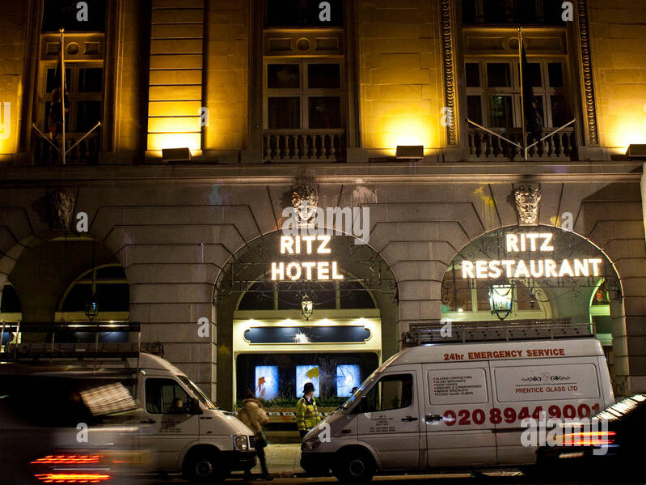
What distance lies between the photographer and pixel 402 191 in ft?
59.4

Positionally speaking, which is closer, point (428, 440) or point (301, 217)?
point (428, 440)

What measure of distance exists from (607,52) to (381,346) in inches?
428

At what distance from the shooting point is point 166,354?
17213 mm

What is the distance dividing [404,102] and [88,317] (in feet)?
38.5

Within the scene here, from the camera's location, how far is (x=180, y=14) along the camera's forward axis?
1900 centimetres

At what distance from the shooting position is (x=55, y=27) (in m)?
19.5

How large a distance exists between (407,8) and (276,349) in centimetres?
1095

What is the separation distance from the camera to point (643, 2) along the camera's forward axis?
19.3 m

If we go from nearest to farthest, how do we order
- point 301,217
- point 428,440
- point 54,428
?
point 54,428 < point 428,440 < point 301,217

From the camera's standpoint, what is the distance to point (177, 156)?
18.0 meters

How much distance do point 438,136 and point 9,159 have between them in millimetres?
11491

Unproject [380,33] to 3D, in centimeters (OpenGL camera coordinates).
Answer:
(157, 569, -1904)

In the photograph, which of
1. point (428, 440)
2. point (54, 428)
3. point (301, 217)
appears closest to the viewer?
point (54, 428)

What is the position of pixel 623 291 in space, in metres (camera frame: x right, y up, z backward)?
(7.74, -1.28, -17.72)

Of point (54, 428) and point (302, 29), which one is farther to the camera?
point (302, 29)

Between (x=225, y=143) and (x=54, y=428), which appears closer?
(x=54, y=428)

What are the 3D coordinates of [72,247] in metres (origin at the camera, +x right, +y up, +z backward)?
(-8.02, -0.16, -22.13)

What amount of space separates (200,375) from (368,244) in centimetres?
536

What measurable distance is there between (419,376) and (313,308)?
9369mm

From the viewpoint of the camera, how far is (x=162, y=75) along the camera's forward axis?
61.2 ft

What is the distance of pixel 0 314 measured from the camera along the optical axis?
19.5 m

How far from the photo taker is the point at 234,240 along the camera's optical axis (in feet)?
58.8
